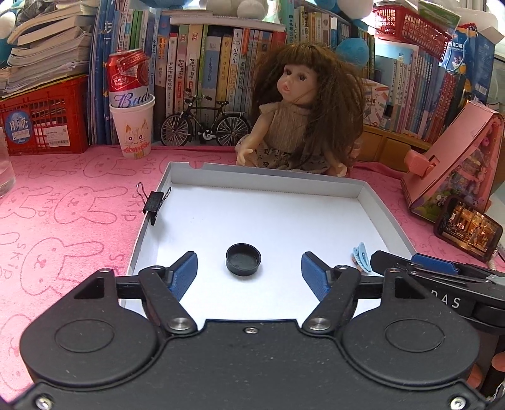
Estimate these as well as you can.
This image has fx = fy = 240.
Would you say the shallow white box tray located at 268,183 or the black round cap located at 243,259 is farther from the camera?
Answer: The shallow white box tray is deeper.
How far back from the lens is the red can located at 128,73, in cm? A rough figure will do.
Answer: It's roughly 27cm from the lens.
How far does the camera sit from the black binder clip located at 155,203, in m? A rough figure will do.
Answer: Around 0.23m.
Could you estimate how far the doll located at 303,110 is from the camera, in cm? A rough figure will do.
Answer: Approximately 34cm.
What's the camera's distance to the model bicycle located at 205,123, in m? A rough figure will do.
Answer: Looks like 0.42m.
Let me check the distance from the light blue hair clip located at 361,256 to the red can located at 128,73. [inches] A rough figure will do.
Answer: roughly 15in
